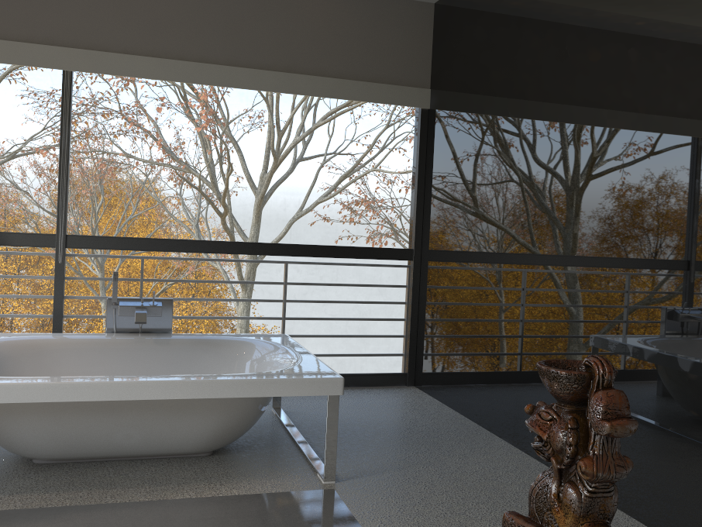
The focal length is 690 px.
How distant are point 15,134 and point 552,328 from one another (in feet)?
16.8

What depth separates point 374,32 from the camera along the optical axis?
5.17m

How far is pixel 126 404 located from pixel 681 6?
2995 mm

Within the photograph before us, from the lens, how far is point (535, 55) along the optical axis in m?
3.91

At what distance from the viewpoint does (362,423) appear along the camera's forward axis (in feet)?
14.2

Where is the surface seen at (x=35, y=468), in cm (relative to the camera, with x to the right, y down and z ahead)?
(-150, 97, 328)

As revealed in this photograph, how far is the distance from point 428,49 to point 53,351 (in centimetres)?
345

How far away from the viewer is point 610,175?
326 cm

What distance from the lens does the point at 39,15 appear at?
14.7ft

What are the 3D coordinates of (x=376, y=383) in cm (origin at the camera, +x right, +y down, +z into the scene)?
(20, 93, 538)

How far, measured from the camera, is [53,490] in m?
3.03

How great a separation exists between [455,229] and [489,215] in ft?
1.61

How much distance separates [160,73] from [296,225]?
250 cm

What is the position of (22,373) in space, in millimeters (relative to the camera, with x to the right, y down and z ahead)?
(-1820, 612, 3814)

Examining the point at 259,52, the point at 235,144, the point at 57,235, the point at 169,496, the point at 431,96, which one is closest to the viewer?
the point at 169,496

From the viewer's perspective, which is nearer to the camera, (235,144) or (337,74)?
(337,74)

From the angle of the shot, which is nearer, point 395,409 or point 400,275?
point 395,409

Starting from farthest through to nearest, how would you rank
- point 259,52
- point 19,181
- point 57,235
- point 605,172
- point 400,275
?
point 400,275, point 19,181, point 259,52, point 57,235, point 605,172

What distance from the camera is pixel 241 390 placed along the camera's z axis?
3130 mm

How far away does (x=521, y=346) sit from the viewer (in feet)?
13.0

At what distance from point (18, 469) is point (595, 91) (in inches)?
131

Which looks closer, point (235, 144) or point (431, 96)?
point (431, 96)

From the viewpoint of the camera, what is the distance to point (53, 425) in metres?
3.15
